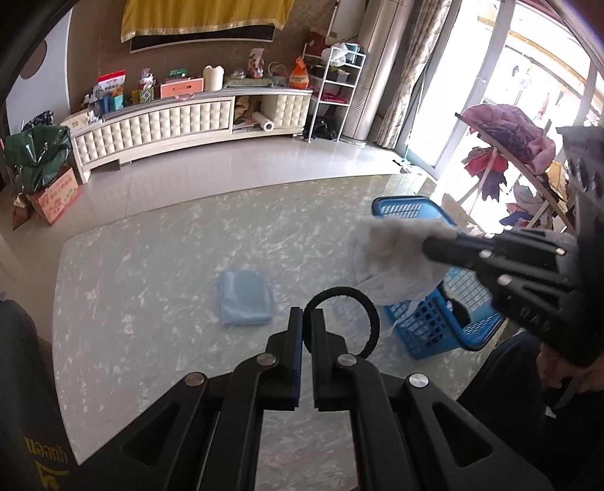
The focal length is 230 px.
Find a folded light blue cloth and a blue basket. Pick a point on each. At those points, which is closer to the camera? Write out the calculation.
Folded light blue cloth: at (245, 298), depth ≈ 31.9 cm
Blue basket: at (434, 321), depth ≈ 25.7 cm
Compare the depths: 25.7 < 31.9
Answer: blue basket
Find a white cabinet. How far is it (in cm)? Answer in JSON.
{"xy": [181, 121], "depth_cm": 109.9}
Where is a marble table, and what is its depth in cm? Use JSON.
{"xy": [151, 283], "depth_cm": 30.0}
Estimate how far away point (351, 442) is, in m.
0.219
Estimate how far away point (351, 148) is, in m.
1.795
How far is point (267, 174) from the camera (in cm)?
129.2
